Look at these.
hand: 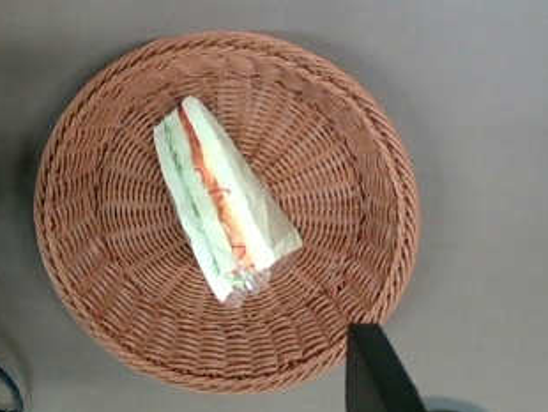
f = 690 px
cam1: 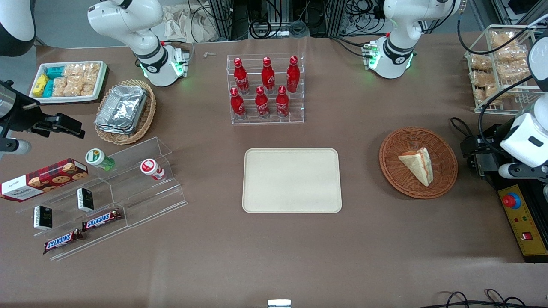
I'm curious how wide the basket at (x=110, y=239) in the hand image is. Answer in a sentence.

The span of the basket at (x=110, y=239) in the hand image from edge to edge is 29.2 cm.

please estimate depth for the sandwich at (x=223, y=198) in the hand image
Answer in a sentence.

The sandwich at (x=223, y=198) in the hand image lies at roughly 46.9 cm from the camera.

